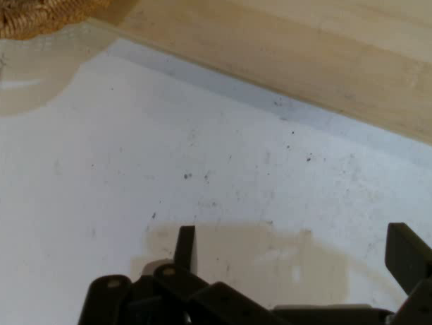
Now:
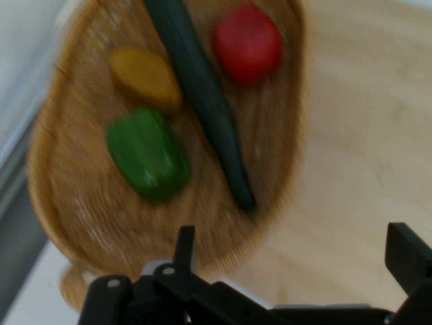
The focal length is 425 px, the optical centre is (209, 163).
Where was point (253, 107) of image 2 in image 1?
out of view
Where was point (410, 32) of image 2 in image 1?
out of view
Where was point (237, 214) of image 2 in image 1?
out of view
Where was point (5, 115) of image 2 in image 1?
out of view
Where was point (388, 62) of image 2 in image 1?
out of view
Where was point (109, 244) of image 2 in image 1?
out of view
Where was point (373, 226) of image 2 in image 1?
out of view
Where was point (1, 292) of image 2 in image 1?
out of view
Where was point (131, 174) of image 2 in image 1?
out of view
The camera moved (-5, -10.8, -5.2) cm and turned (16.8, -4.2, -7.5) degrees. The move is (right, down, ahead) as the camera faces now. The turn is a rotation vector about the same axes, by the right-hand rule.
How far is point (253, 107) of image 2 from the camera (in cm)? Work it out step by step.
Match in image 1: out of view, so can't triangulate
Estimated depth: about 46.3 cm
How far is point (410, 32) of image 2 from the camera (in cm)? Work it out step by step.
Match in image 1: out of view, so can't triangulate
Estimated depth: about 48.8 cm
